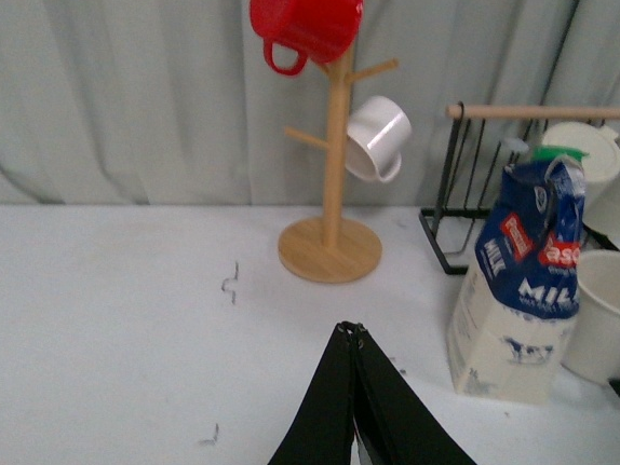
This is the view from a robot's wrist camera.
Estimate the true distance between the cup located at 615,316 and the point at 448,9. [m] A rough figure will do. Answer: 0.33 metres
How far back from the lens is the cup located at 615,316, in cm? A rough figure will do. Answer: 34 centimetres
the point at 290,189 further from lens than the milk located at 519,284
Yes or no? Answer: yes
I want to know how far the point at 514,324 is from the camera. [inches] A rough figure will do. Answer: 12 inches
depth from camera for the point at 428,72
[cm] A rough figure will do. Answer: 49 centimetres
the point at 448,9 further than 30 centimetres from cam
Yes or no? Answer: yes
